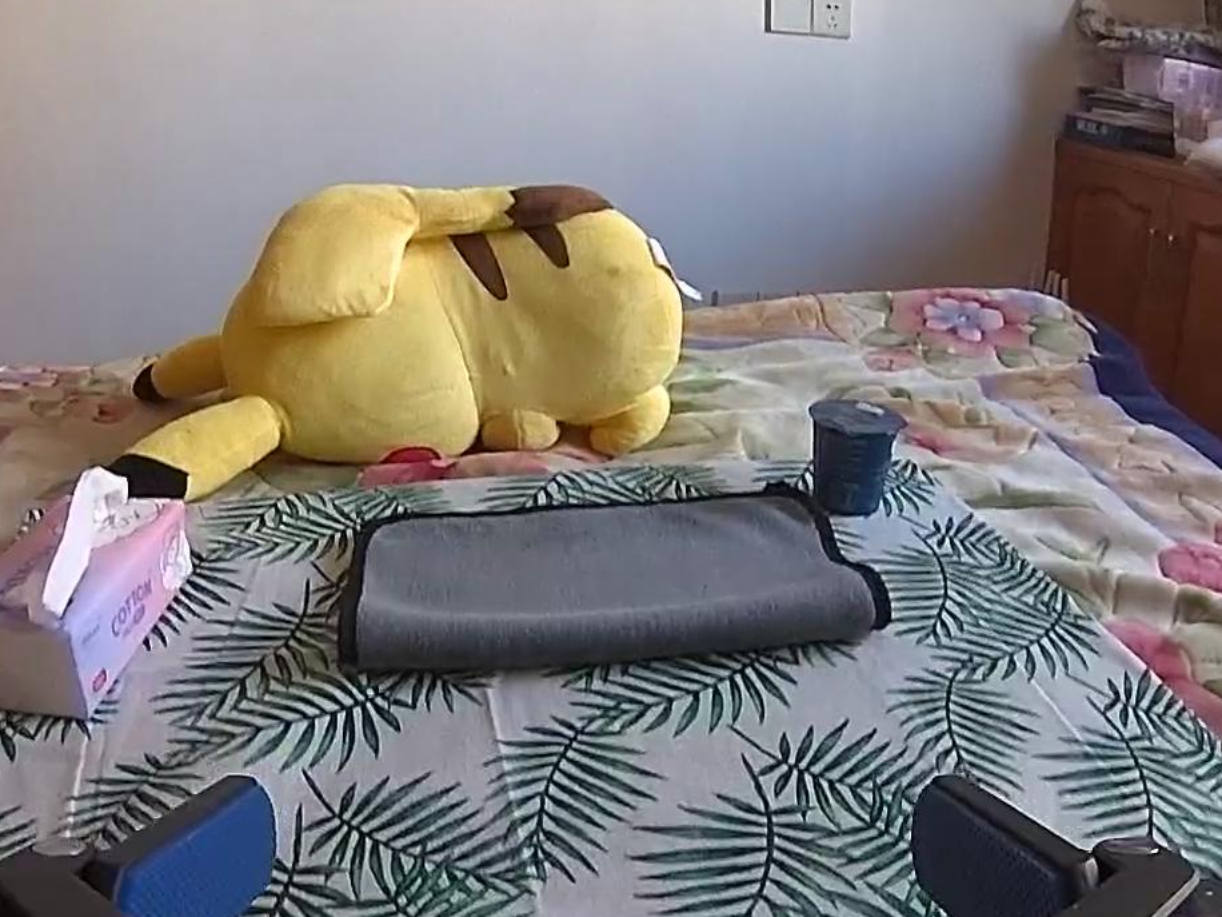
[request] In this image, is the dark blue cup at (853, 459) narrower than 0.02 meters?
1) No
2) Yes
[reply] 1
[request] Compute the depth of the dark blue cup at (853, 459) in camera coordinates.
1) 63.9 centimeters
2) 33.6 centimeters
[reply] 1
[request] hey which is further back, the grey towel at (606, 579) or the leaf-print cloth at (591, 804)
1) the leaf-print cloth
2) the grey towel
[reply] 2
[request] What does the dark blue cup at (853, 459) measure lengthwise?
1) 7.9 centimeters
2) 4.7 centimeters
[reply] 1
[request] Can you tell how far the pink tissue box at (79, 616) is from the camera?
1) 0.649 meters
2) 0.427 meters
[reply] 2
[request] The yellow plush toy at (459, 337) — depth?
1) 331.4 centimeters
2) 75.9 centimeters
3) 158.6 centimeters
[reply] 2
